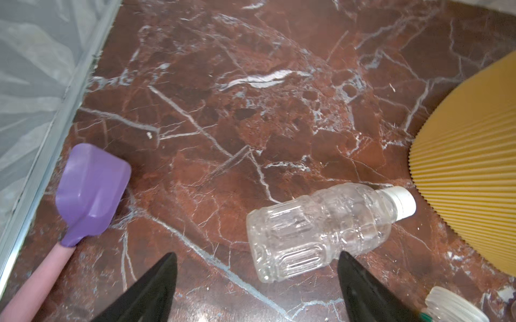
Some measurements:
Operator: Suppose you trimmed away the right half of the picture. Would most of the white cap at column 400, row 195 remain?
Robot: no
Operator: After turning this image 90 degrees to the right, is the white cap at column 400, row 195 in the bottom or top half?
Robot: bottom
